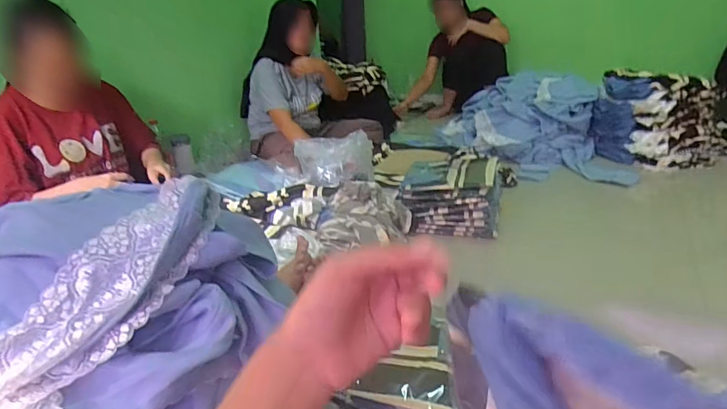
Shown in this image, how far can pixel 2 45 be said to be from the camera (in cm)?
101.9

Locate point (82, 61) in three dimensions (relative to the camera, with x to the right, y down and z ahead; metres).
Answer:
(-0.728, -0.370, 1.194)

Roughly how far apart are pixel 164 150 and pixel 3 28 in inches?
29.57

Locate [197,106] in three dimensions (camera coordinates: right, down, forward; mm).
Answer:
(-636, -374, 1767)

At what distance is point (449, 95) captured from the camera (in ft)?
9.371

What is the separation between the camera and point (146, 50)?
1560 millimetres

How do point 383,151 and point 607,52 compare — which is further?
point 607,52

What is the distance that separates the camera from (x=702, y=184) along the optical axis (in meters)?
1.797

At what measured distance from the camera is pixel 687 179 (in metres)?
1.775

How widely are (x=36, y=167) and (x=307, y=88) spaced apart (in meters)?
1.097

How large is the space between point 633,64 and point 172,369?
2689 millimetres

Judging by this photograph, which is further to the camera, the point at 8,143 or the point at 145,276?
the point at 8,143

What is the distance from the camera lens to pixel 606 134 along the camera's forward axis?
1.891 metres

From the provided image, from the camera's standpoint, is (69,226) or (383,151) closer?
(69,226)

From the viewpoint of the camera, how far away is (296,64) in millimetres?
1907

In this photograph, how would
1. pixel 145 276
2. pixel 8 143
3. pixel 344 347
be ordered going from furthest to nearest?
pixel 8 143
pixel 145 276
pixel 344 347

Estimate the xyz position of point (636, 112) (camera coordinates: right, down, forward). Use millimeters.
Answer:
(1044, -350, 1763)

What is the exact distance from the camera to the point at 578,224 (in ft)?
5.455

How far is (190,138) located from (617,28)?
2165mm

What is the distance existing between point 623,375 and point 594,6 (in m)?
2.625

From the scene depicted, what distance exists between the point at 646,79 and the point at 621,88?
0.104 meters

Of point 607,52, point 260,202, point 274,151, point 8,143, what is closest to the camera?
point 8,143

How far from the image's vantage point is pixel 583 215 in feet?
5.473
